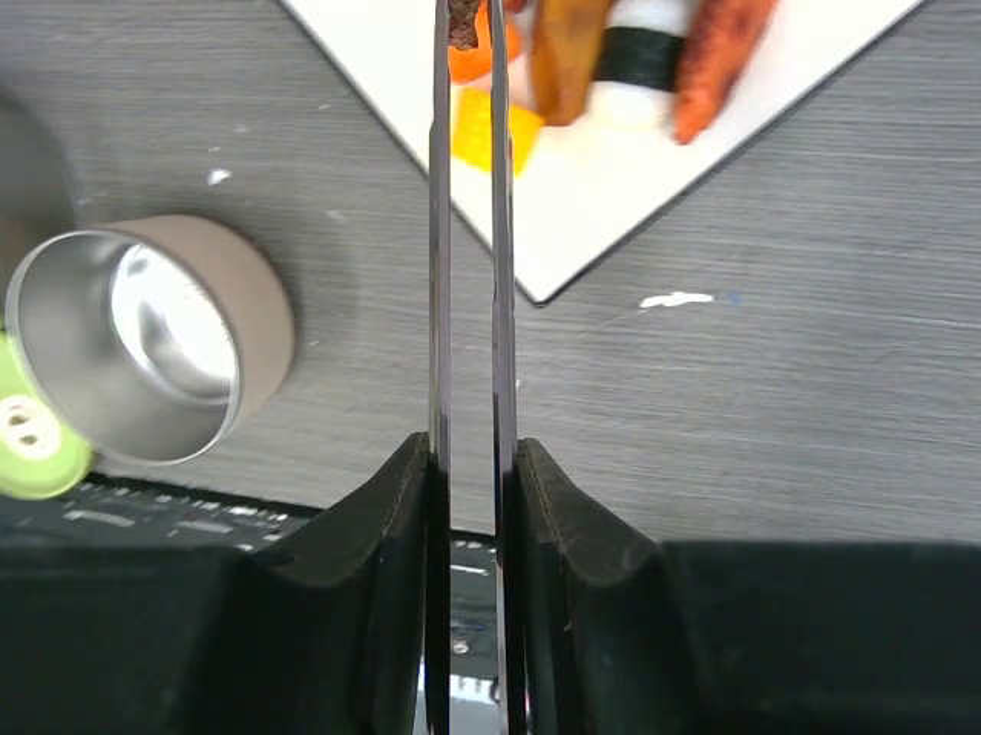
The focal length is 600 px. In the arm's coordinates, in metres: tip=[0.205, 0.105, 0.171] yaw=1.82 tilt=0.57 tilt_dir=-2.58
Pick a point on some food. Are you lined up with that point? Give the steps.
Food: at (727, 29)
Spot straight below the gripper: (540, 306)
Offset right in the image ≈ 0.065 m
Offset up in the image ≈ 0.111 m
Image right, in the arm's axes = (cos(yaw), sin(yaw)) = (cos(1.82), sin(1.82)) = (-0.247, 0.969)
Image up, in the arm's axes = (-sin(yaw), cos(yaw)) = (-0.969, -0.247)
Move = offset right * image right + offset up * image up = 0.065 * (-0.247, 0.969) + 0.111 * (-0.969, -0.247) = (-0.124, 0.036) m
Goal = tip + move = (0.205, 0.105) + (-0.124, 0.036) = (0.081, 0.141) m
Length of the move = sqrt((-0.124)^2 + 0.036^2) = 0.129 m
Lined up (within 0.02 m)? 0.129 >= 0.02, so no
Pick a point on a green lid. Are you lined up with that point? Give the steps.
Green lid: at (46, 458)
Spot straight below the gripper: (540, 306)
Offset right in the image ≈ -0.307 m
Offset up in the image ≈ -0.107 m
Image right, in the arm's axes = (cos(yaw), sin(yaw)) = (cos(1.82), sin(1.82)) = (-0.247, 0.969)
Image up, in the arm's axes = (-sin(yaw), cos(yaw)) = (-0.969, -0.247)
Move = offset right * image right + offset up * image up = -0.307 * (-0.247, 0.969) + (-0.107) * (-0.969, -0.247) = (0.180, -0.271) m
Goal = tip + move = (0.205, 0.105) + (0.180, -0.271) = (0.385, -0.166) m
Length of the move = sqrt(0.180^2 + (-0.271)^2) = 0.325 m
Lined up (within 0.02 m)? 0.325 >= 0.02, so no
